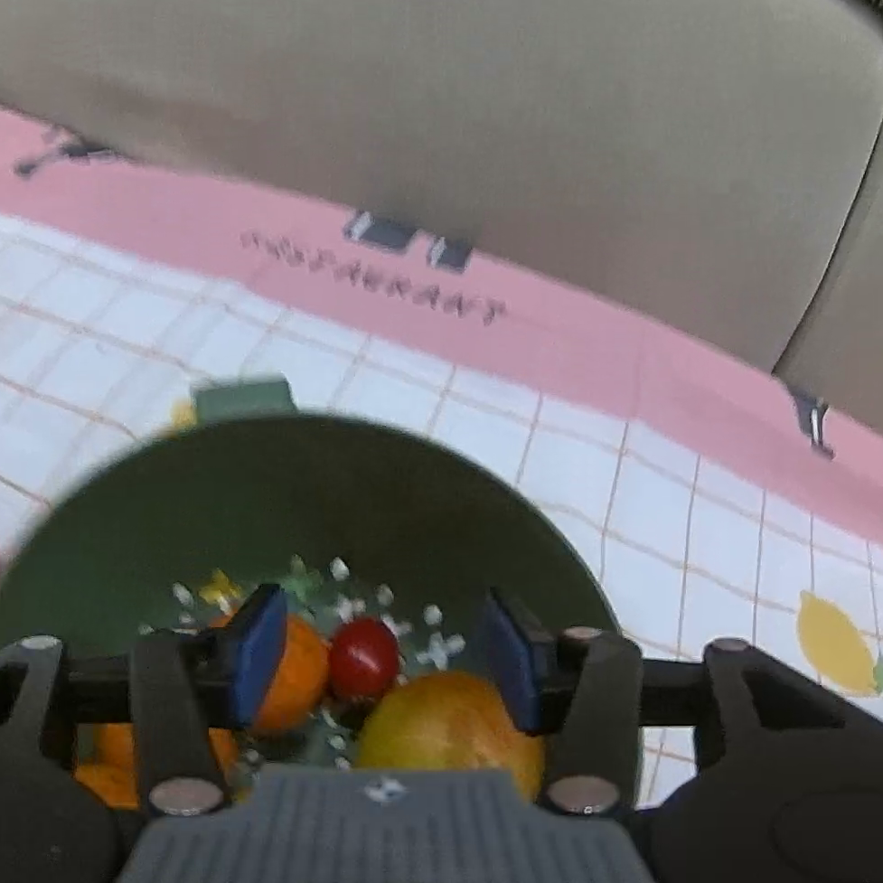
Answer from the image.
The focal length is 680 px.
Operator: Could you check which is nearer to the camera, the red fruit at [363, 662] or the yellow fruit at [831, 642]?
Robot: The red fruit
